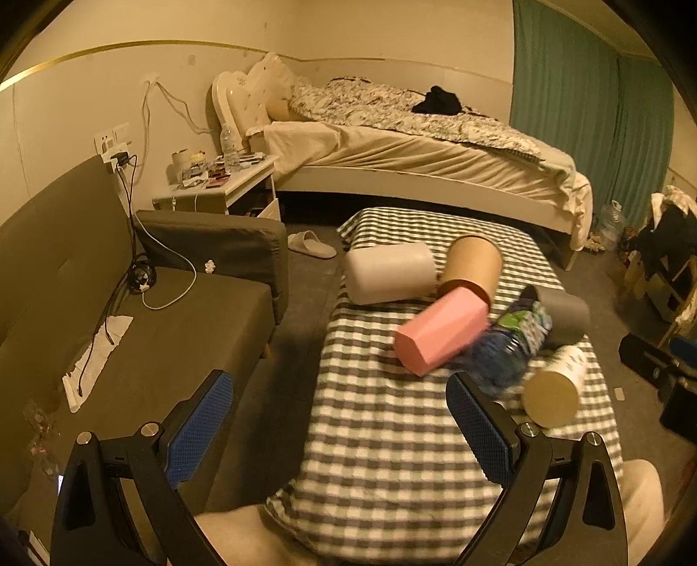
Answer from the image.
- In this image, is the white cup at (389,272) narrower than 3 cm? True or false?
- False.
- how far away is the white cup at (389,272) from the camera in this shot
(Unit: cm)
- 30.0 cm.
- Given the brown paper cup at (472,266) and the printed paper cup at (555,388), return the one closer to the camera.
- The printed paper cup.
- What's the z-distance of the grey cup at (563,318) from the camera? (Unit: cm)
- 24.1 cm.
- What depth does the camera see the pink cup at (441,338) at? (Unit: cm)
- 24.2 cm.
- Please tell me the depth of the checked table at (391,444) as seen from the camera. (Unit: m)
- 0.212 m.
